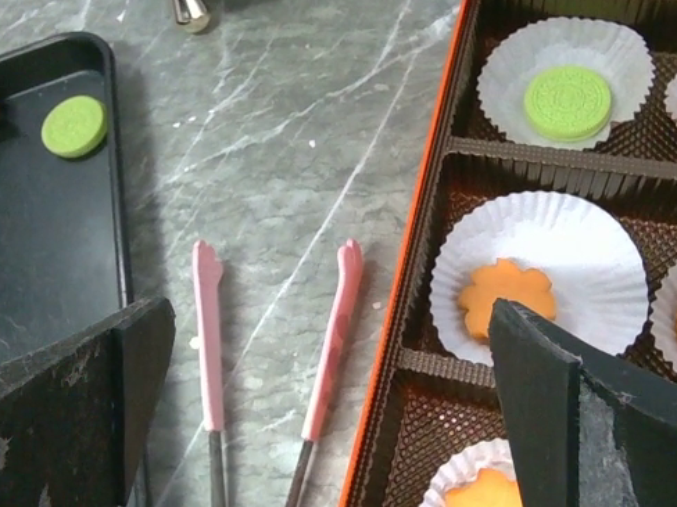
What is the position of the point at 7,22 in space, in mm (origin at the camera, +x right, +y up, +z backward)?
(-253, 177, -459)

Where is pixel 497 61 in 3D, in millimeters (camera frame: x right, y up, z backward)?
(86, 104, -319)

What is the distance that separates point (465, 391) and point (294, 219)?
139 mm

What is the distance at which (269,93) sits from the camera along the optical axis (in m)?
0.38

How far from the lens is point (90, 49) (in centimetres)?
39.9

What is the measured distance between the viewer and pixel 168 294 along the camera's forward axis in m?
0.34

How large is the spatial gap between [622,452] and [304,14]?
0.37m

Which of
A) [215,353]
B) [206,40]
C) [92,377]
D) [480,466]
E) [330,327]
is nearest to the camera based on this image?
[92,377]

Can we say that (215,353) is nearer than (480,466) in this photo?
No

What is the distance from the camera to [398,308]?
0.25 meters

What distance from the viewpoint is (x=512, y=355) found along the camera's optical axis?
0.421 feet

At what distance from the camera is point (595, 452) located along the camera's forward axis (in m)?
0.09

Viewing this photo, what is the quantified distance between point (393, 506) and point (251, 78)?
26.6cm

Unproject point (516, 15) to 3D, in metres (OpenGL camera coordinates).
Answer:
(0.097, 0.130, -0.322)

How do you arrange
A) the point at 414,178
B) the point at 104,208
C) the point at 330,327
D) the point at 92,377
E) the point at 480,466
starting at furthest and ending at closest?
the point at 104,208 > the point at 414,178 > the point at 330,327 > the point at 480,466 > the point at 92,377

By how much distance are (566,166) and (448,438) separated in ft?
0.43

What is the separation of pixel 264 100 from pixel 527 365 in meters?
0.30

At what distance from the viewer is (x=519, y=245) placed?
0.29 meters

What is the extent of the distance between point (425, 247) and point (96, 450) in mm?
186

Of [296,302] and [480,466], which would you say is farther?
[296,302]

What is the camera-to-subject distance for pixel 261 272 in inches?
12.99

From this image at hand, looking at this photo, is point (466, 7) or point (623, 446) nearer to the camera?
point (623, 446)

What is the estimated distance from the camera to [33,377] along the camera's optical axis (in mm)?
94
